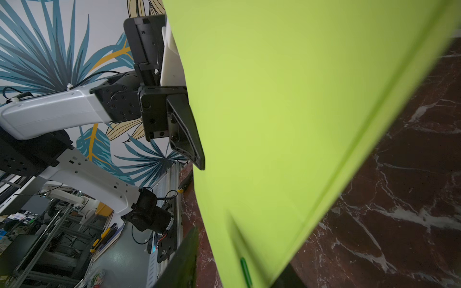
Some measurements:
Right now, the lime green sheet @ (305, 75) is 8.9 cm from the gripper tips.
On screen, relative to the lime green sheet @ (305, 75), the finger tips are lower.
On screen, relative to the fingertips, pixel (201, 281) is lower.
